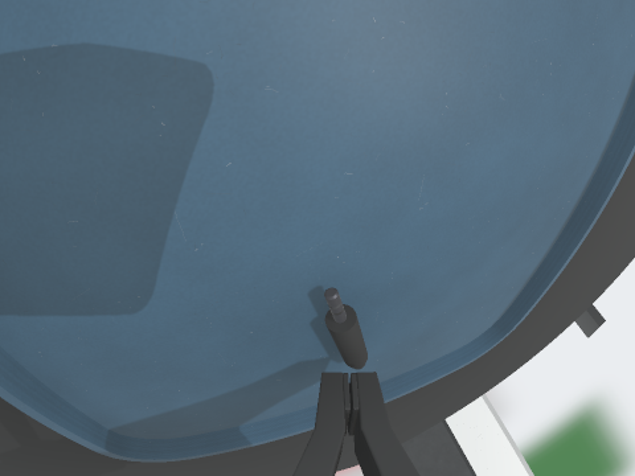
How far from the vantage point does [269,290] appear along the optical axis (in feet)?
0.249

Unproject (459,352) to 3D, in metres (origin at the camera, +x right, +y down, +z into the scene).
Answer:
(0.087, 0.070, 0.178)

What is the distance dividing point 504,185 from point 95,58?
98 mm

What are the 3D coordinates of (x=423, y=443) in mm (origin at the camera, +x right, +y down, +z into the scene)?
(708, 1379, 1803)

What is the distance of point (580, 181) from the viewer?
4.02 inches

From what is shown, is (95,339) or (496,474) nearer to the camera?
(95,339)

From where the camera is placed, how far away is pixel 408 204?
0.073 meters

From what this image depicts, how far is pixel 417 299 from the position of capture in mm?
108

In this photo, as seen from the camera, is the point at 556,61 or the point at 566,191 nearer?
the point at 556,61

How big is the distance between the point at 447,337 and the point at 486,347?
0.045 m

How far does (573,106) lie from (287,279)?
97mm

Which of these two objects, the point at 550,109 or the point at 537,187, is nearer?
the point at 550,109

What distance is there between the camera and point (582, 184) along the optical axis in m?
0.105

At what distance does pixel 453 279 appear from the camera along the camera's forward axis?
0.109m

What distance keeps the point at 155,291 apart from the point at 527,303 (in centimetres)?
17.9

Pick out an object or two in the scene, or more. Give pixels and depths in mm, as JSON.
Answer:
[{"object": "tray", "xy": [249, 195], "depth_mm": 56}, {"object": "plug", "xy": [345, 331], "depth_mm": 85}]

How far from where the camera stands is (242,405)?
0.121 m

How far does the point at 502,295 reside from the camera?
0.479 ft
